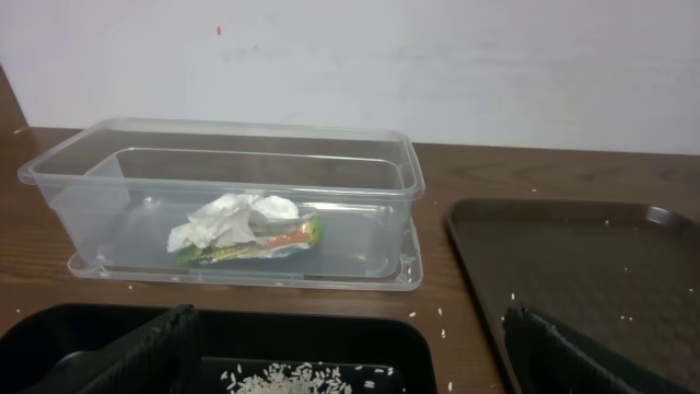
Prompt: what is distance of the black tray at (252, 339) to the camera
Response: It's 9.9 in away.

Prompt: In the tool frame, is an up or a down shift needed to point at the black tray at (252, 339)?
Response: The gripper should go down.

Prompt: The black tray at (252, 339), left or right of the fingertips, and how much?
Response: Just about 2.8 in left.

